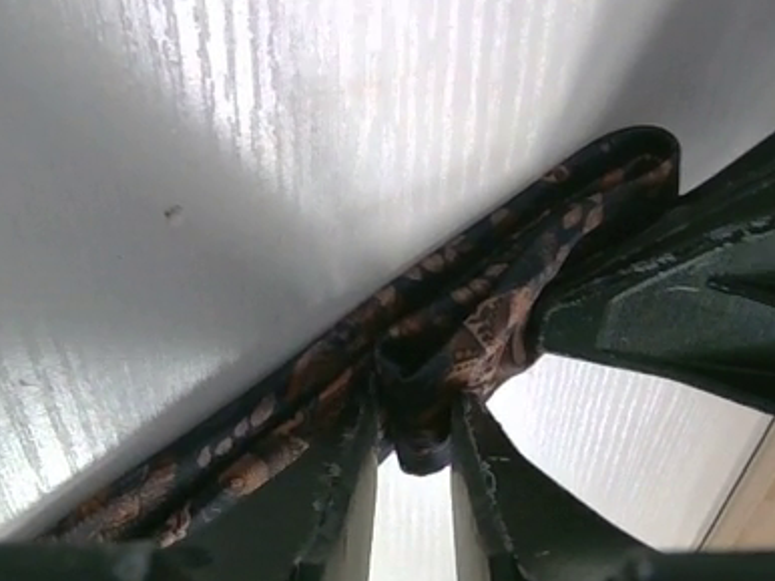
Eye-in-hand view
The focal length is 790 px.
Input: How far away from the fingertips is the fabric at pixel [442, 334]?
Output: 1.4 centimeters
